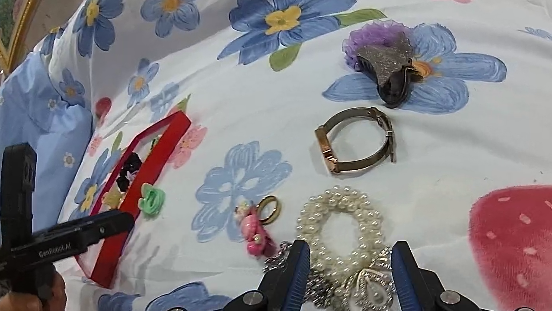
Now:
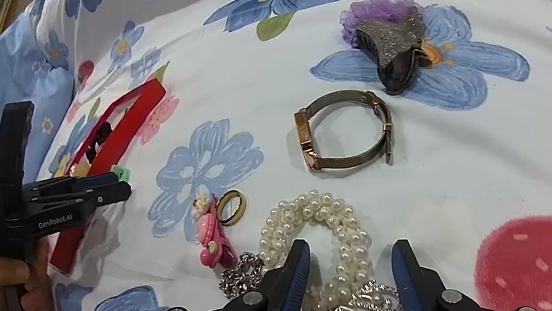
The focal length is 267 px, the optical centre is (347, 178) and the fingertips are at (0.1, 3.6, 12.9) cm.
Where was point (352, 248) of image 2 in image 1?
[368, 224]
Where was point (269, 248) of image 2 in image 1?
[304, 232]
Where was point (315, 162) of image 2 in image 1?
[335, 166]
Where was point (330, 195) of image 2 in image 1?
[349, 187]
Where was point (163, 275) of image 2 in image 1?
[212, 270]
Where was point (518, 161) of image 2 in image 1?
[499, 147]
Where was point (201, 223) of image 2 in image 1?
[245, 224]
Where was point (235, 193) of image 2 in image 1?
[271, 198]
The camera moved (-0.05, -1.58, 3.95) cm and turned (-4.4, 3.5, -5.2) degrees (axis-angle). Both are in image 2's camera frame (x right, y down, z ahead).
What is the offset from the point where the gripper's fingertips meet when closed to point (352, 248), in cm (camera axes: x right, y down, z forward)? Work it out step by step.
Match in image 1: (368, 224)
Lens distortion: small
Corrected for the turn = (368, 224) rotated by (4.4, -3.5, 5.2) degrees = (348, 204)
Disparity in y = 204 − 248 = -44 px
Pixels from centre = 204 − 178 = 26 px
Depth = (focal length × move down − pixels from centre × move ahead) ÷ disparity = (267 × (-1.58) − 26 × 3.95) ÷ (-44) = (-421.86 − 102.7) ÷ (-44) = -524.56 ÷ (-44) = 11.9 cm
Right of the camera = (x − centre x) × depth ÷ focal length = (352 − 347) × 11.9 ÷ 267 = 0.2 cm
Down from the camera = (y − centre y) × depth ÷ focal length = (248 − 178) × 11.9 ÷ 267 = 3.1 cm
Offset = (right, down, depth) − fingertips = (0.2, 3.1, 11.9) − (0.1, 3.6, 12.9) = (0.1, -0.5, -1.0) cm
Would the fingertips close on that exact spot? yes
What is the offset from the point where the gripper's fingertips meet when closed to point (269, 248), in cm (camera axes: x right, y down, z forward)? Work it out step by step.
Match in image 1: (304, 232)
Lens distortion: small
Corrected for the turn = (304, 232) rotated by (4.4, -3.5, 5.2) degrees = (284, 207)
Disparity in y = 207 − 248 = -41 px
Pixels from centre = 207 − 178 = 29 px
Depth = (focal length × move down − pixels from centre × move ahead) ÷ disparity = (267 × (-1.58) − 29 × 3.95) ÷ (-41) = (-421.86 − 114.55) ÷ (-41) = -536.41 ÷ (-41) = 13.1 cm
Right of the camera ≈ -4.1 cm
Down from the camera ≈ 3.6 cm
Offset = (right, down, depth) − fingertips = (-4.1, 3.6, 13.1) − (0.1, 3.6, 12.9) = (-4.2, 0.0, 0.2) cm
Would the fingertips close on that exact spot? maybe
